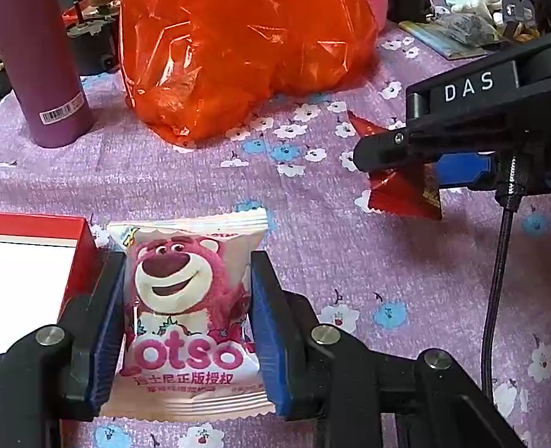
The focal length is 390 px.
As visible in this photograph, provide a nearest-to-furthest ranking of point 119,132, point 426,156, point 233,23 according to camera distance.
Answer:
1. point 426,156
2. point 233,23
3. point 119,132

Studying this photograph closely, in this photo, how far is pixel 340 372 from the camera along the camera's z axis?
76 mm

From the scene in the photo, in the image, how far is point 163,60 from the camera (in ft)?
0.924

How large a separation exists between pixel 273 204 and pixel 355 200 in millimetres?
58

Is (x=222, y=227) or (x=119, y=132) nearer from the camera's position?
(x=222, y=227)

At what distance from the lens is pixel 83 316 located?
0.273 feet

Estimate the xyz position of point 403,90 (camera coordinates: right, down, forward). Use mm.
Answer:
(127, -120, 342)

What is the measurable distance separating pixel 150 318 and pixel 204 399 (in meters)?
0.028

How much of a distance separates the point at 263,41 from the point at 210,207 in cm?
14.6

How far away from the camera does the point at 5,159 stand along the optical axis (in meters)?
0.276

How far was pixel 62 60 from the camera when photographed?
26.5 centimetres

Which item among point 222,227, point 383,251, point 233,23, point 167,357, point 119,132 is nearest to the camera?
point 167,357

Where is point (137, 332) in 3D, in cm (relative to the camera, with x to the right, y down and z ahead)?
(-3.5, 3.0, 9.6)

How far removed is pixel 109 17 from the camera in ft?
1.259

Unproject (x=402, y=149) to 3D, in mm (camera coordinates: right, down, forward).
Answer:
(60, -32, 173)

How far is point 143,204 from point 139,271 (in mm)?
161

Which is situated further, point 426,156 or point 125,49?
point 125,49

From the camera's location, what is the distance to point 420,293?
0.717ft

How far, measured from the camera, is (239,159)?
0.294m

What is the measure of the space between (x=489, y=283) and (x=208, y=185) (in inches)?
7.85

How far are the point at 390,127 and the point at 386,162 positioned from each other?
143 mm

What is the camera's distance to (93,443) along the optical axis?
15.4 cm

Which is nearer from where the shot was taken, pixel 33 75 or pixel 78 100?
pixel 33 75
